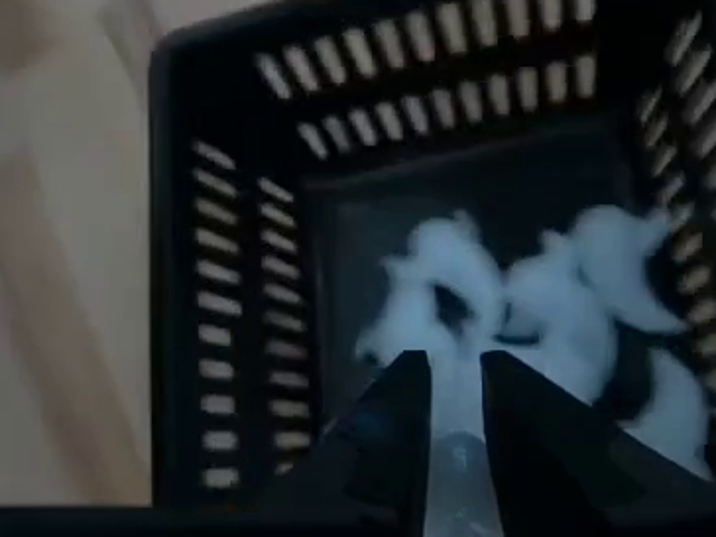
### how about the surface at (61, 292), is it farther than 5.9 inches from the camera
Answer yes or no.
Yes

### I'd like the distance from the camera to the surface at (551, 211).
6.1 inches

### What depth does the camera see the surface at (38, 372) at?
7.7 inches

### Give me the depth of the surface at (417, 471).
2.9 inches

